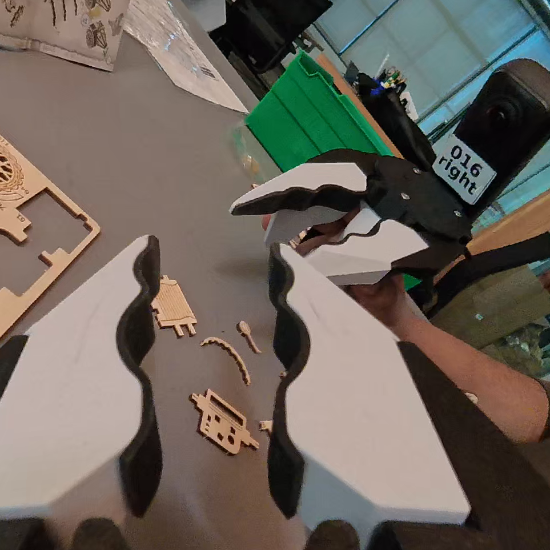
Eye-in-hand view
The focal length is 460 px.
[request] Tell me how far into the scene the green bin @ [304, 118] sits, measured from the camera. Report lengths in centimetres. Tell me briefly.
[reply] Looking through the camera, the green bin @ [304, 118] is about 54.5 centimetres away.
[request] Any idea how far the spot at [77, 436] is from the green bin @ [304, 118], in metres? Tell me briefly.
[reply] The Euclidean distance from the spot at [77, 436] to the green bin @ [304, 118] measures 0.522 metres.
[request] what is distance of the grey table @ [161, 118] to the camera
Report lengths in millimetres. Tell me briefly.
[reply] Looking through the camera, the grey table @ [161, 118] is about 371 millimetres away.
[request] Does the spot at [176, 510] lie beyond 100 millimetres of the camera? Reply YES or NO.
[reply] YES
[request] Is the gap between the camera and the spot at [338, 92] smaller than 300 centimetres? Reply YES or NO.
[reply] YES
